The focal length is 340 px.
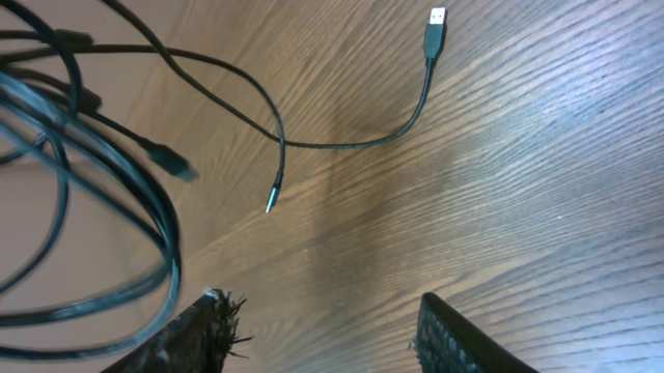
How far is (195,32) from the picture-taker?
549mm

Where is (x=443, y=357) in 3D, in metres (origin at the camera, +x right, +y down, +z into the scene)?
(0.026, 0.040, 0.076)

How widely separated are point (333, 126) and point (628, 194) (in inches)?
10.38

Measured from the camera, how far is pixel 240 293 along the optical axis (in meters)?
0.56

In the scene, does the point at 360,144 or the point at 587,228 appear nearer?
the point at 587,228

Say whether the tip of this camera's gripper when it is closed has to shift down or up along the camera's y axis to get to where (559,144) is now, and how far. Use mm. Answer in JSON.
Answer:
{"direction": "up", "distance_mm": 65}

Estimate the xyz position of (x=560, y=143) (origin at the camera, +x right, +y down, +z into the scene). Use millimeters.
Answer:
(171, -30, 247)

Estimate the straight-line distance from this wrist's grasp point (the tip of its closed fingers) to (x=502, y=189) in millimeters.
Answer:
234

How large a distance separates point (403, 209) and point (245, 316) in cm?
36.1

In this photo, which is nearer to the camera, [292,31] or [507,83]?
[507,83]

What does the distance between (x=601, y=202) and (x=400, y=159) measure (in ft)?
0.53

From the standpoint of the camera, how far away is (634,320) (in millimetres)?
232

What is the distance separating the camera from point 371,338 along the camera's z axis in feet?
1.27

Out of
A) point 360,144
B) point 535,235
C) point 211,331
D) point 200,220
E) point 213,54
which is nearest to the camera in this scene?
point 211,331

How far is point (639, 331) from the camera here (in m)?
0.23

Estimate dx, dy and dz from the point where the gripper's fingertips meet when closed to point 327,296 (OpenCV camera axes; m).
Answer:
(-0.002, 0.107, 0.331)

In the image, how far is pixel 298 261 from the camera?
45.3 centimetres

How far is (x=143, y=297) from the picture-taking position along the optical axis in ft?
2.83

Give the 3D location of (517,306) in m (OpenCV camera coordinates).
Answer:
(0.158, 0.102, 0.280)

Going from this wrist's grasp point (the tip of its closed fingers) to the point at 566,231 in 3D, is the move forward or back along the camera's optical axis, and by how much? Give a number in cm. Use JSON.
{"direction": "forward", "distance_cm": 15.6}

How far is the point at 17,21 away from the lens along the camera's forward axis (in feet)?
1.60

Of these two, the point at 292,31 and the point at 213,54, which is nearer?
the point at 292,31

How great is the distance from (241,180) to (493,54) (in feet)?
1.23

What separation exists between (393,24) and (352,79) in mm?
67

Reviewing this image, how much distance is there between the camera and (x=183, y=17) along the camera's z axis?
0.57m

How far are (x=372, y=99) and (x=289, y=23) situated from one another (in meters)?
0.16

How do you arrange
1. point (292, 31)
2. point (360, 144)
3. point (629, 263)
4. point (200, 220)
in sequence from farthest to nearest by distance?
point (200, 220)
point (292, 31)
point (360, 144)
point (629, 263)
